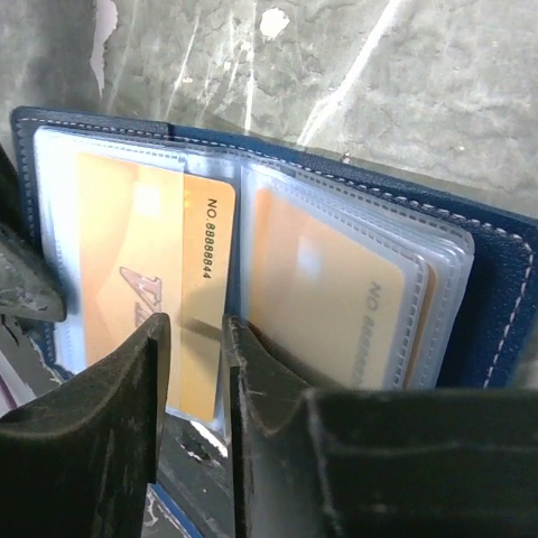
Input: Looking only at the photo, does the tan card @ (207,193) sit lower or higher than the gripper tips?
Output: In the photo, the tan card @ (207,193) appears higher than the gripper tips.
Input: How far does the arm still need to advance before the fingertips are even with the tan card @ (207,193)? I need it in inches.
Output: Along where the gripper points, the separation between its tips and the tan card @ (207,193) is 0.7 inches.
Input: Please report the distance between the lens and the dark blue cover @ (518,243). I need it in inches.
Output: The dark blue cover @ (518,243) lies at roughly 3.3 inches from the camera.
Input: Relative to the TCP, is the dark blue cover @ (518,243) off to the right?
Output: yes
